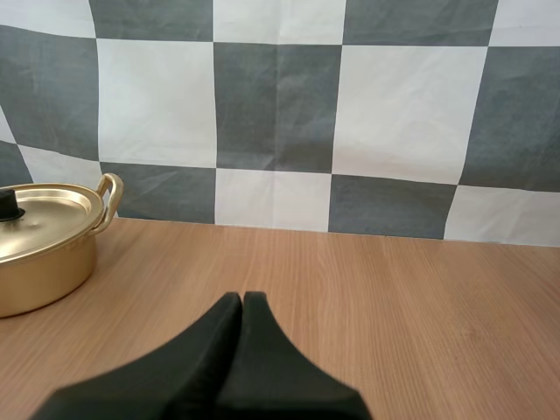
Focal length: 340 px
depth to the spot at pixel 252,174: 46.2 cm.
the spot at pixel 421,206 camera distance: 44.6 cm.
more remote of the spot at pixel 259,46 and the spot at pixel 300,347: The spot at pixel 259,46.
